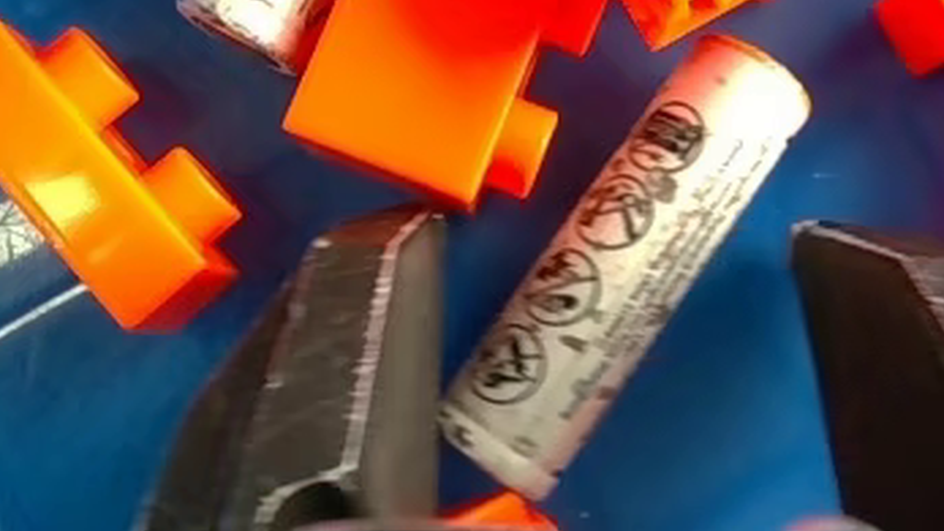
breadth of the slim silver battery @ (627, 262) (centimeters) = 1.3
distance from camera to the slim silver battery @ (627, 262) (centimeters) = 10.2
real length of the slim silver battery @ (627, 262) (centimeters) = 4.8
